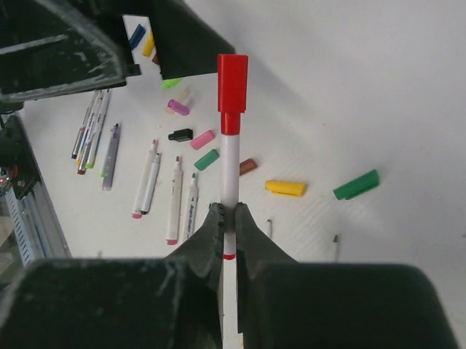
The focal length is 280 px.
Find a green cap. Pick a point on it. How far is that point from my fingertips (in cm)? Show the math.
Where the fingertips would meet: pixel (231, 210), depth ≈ 14.9 cm
Green cap: pixel (369, 181), depth ≈ 25.3 cm
Ahead = object depth − fingertip depth = 25.3 − 14.9 = 10.4 cm
Right of the fingertips ≈ 12.3 cm
Down from the fingertips ≈ -1.3 cm
Distance = √(ahead² + right² + down²) = √(10.4² + 12.3² + (-1.3)²) = 16.2 cm
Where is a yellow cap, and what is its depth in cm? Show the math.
Position in the image: (282, 188)
Opposite edges: (265, 187), (305, 190)
Size in the image = √((305 − 265)² + (190 − 187)²) = 40 px
True size ≈ 4.1 cm
Depth = focal length × true size ÷ size in the image = 280 × 4.1 ÷ 40 = 28.7 cm
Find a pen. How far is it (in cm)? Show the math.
Position in the image: (156, 163)
Opposite edges: (144, 213), (158, 153)
Size in the image = √((158 − 144)² + (213 − 153)²) = 62 px
True size ≈ 8.3 cm
Depth = focal length × true size ÷ size in the image = 280 × 8.3 ÷ 62 = 37.5 cm
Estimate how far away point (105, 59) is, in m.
0.125
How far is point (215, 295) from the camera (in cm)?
5.1
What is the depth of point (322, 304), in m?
0.032
